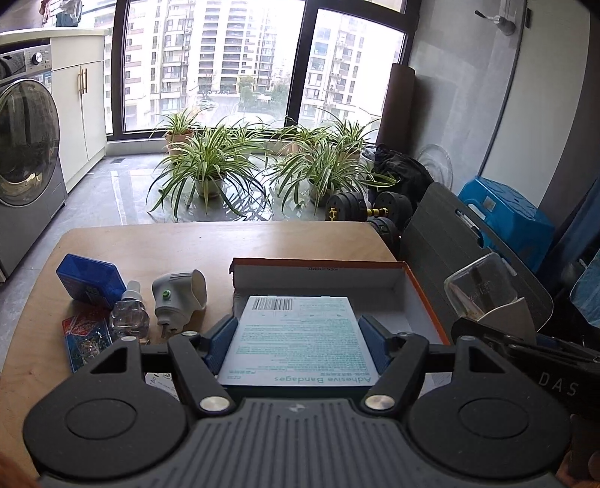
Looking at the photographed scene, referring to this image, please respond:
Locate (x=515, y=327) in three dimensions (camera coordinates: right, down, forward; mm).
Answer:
(133, 43, 129)

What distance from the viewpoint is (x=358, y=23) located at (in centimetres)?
129.5

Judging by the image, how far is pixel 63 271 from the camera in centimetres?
24.1

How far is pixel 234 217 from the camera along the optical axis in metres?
1.088

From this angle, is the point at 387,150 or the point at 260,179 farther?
the point at 387,150

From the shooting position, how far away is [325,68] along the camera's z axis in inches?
58.51

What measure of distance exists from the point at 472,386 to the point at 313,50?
187.5cm

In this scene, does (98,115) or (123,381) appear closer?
(123,381)

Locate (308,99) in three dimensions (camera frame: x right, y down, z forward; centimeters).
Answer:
(6.4, -101.7, 161.4)

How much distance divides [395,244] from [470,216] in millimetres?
292

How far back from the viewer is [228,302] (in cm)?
32.3

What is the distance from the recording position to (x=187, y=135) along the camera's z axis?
1330mm

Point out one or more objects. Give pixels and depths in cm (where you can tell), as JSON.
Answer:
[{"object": "clear refill bottle", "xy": [129, 315]}, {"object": "red card pack", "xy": [84, 338], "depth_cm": 22.4}, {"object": "table stand potted plants", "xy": [210, 165], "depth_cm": 106.4}, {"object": "blue case", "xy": [90, 282], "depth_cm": 24.2}, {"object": "wooden table", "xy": [188, 244], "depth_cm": 39.1}, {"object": "open orange cardboard box", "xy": [424, 297]}]

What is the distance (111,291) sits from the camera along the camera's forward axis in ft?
0.861

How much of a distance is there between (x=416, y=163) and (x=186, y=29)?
1.553 m

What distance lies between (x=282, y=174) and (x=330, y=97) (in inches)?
35.88

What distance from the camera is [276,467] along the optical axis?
4.1cm
